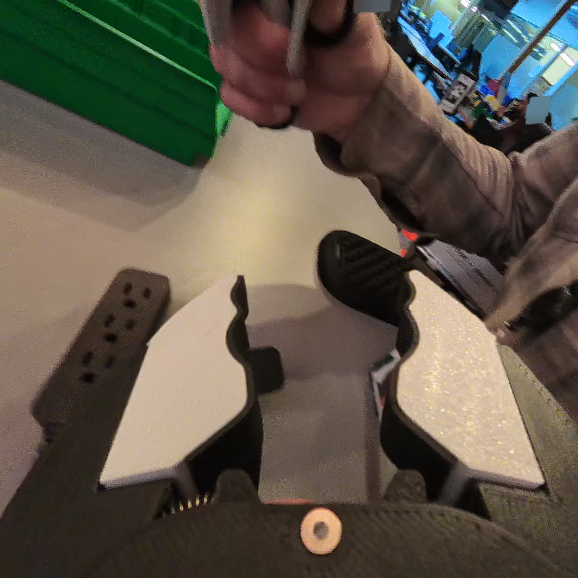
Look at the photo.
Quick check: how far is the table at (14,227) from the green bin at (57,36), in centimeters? 18 centimeters
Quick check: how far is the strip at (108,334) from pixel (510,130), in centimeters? 262 centimeters
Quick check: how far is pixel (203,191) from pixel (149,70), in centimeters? 12 centimeters
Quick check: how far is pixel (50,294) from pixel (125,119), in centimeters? 22 centimeters
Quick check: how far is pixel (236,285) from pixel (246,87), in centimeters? 15 centimeters
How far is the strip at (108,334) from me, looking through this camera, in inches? 9 inches
